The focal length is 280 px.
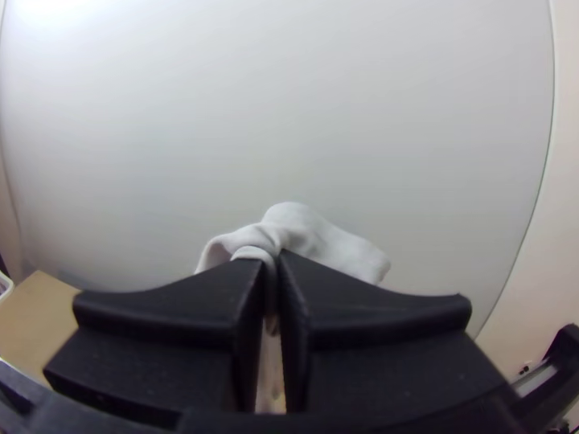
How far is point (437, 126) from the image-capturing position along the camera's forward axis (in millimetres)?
479

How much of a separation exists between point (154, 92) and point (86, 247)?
58.1 centimetres

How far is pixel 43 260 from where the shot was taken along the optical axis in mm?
823

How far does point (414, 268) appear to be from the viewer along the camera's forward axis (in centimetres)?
62.3

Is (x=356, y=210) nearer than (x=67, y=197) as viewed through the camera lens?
Yes

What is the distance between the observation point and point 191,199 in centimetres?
60.6

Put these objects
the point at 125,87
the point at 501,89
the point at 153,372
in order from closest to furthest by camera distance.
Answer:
the point at 153,372, the point at 501,89, the point at 125,87

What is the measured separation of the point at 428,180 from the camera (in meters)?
0.53

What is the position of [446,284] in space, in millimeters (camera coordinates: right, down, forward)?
(416, 189, 635)

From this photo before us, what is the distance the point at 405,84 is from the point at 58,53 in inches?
35.99

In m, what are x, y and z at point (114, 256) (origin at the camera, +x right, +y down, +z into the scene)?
(-0.531, 0.138, 0.721)

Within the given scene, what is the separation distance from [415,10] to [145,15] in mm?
579

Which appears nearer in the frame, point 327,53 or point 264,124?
point 327,53

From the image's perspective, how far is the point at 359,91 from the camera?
47.0cm

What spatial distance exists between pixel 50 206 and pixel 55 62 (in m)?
0.49

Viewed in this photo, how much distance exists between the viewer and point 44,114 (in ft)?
1.82

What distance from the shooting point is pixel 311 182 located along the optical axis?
55.8cm

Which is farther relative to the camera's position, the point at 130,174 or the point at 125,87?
the point at 130,174

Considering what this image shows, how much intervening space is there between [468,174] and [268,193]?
1.461 ft

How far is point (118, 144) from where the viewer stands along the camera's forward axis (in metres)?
0.57

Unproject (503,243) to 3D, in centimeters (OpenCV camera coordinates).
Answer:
(57.1, 9.2, 57.5)

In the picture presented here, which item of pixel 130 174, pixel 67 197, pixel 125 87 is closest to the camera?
pixel 125 87

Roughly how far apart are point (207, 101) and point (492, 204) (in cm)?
69.3
